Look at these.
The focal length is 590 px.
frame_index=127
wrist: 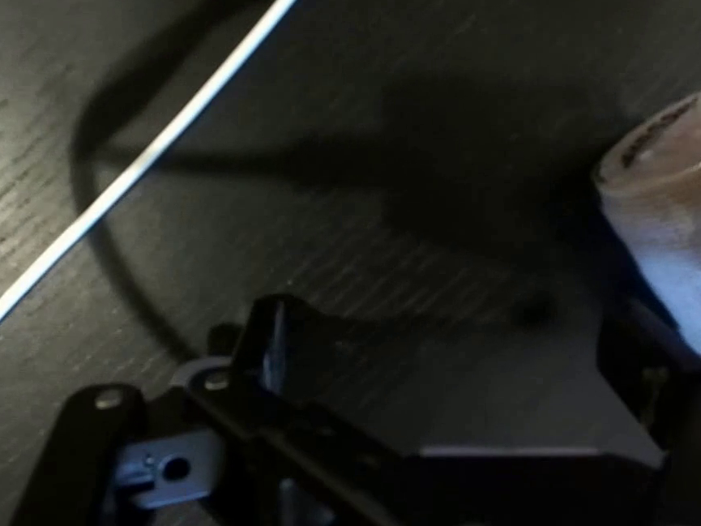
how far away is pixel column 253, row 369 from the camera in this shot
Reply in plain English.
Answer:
Depth: 123 millimetres.
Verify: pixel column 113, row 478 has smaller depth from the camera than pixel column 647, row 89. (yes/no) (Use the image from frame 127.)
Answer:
yes
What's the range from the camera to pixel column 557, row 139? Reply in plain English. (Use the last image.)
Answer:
It's 170 millimetres away.
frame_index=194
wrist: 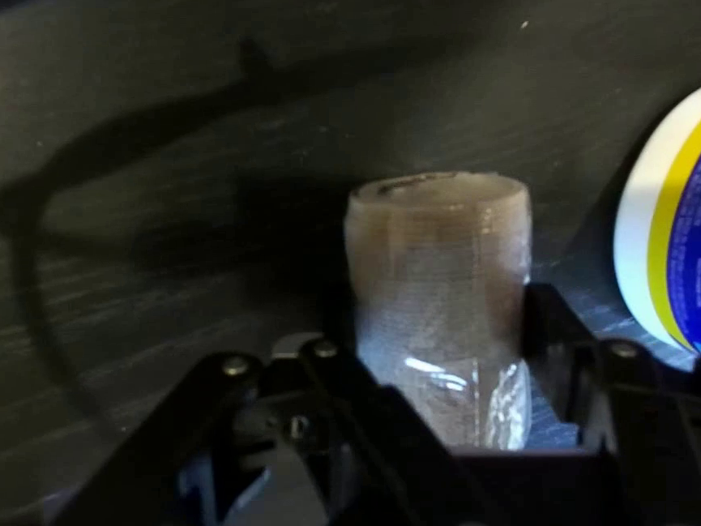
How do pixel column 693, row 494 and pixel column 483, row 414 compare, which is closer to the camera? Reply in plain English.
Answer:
Pixel column 693, row 494 is closest.
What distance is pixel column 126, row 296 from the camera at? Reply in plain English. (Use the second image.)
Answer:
About 162 millimetres from the camera.
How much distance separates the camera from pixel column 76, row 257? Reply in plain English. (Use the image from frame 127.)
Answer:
About 148 millimetres from the camera.
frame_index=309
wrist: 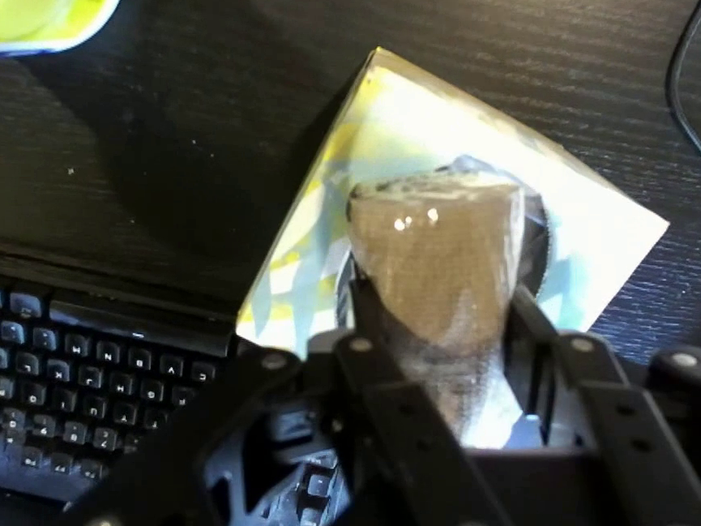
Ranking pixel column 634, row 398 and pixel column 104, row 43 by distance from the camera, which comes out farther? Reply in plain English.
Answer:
It would be pixel column 104, row 43.
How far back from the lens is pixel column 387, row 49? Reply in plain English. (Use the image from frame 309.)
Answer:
I'd say 306 millimetres.
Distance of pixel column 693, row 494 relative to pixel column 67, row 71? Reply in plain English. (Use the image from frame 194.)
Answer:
They're about 153 millimetres apart.
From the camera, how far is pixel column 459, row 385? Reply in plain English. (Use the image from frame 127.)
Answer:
The camera is 172 millimetres from pixel column 459, row 385.
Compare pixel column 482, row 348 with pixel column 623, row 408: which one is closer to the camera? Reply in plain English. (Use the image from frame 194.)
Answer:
I'd say pixel column 623, row 408.
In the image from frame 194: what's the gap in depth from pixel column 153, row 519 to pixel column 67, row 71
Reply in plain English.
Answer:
About 64 millimetres.
